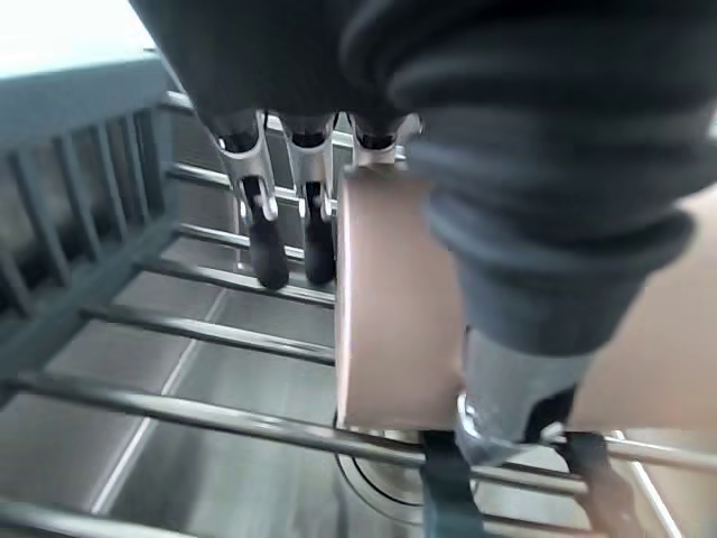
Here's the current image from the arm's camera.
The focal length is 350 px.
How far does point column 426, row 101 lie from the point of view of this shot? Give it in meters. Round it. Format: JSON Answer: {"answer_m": 0.05}
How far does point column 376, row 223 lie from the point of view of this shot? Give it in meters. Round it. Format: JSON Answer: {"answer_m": 0.10}
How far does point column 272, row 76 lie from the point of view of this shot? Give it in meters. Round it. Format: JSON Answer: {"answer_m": 0.07}
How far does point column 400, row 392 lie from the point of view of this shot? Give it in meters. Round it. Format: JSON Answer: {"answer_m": 0.11}
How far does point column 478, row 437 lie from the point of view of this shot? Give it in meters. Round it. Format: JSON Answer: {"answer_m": 0.09}
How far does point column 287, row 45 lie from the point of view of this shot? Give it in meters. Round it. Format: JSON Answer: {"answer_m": 0.06}
